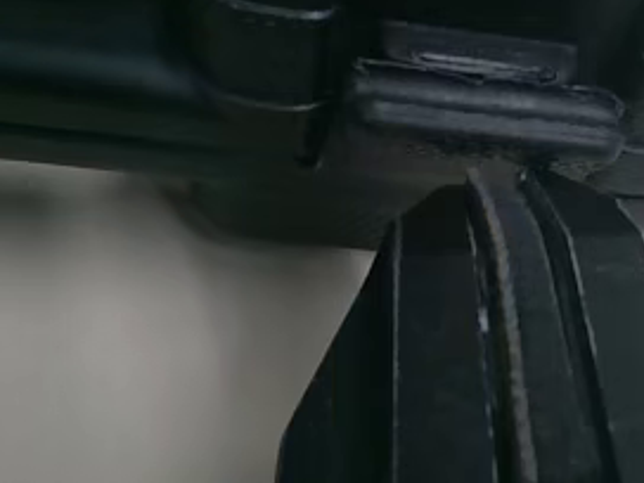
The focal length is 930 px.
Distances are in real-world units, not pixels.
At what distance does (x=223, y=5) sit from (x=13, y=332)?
0.056 metres

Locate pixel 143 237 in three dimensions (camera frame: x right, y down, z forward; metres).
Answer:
(-0.024, -0.001, 0.130)

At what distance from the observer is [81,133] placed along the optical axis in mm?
106

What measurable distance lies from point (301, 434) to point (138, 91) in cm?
4.7

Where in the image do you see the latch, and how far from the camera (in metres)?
[484, 102], 0.094 metres

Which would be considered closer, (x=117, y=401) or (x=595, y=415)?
(x=595, y=415)

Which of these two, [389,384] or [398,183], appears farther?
[398,183]

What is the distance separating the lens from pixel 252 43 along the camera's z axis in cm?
9.1

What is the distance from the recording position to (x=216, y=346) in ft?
0.407

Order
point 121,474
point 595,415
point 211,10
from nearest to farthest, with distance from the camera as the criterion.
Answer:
point 595,415 → point 211,10 → point 121,474

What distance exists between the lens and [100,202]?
13.2 cm

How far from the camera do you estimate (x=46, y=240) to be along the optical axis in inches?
5.06

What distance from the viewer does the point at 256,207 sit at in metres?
0.120

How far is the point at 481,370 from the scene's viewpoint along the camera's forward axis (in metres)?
0.064

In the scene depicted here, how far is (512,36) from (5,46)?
0.169ft

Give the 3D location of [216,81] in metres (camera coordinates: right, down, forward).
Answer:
(-0.011, -0.017, 0.097)

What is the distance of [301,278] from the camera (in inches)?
5.08
